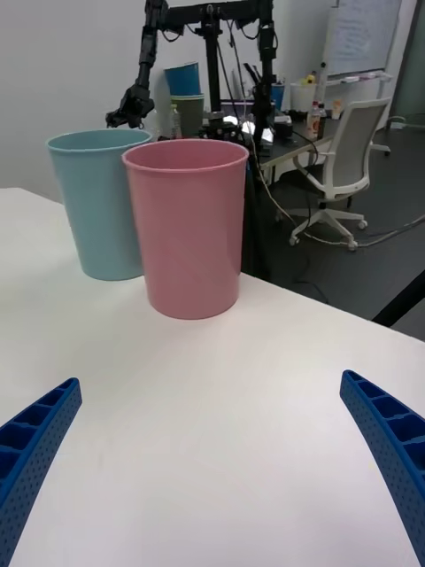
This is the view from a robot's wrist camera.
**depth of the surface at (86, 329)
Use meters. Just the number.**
0.503

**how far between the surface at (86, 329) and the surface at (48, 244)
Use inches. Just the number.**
12.6

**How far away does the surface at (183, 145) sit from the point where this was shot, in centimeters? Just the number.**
52.1

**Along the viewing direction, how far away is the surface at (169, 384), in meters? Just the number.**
0.416

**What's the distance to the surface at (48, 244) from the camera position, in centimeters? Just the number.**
73.2

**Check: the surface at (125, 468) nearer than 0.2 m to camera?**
nope

